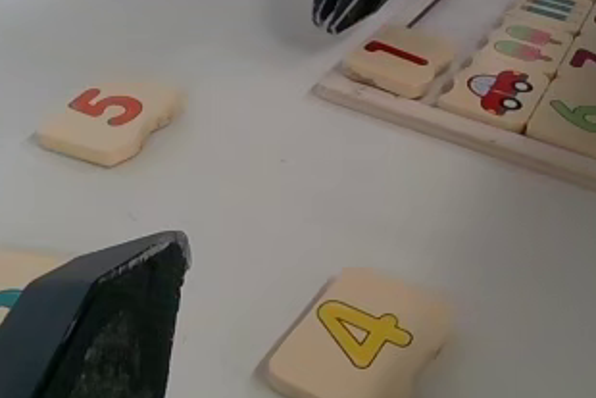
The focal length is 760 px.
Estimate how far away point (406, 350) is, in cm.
15.5
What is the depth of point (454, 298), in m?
0.171
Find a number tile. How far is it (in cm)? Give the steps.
Location: (400, 60)
Edge pixels: (360, 46), (440, 73)
Apparent size = √((440 - 360)² + (73 - 46)²) = 84 px
Actual size ≈ 2.9 cm
Distance from the camera = focal length × actual size / apparent size = 760 × 2.9 / 84 = 26.2 cm
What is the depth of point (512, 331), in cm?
16.5
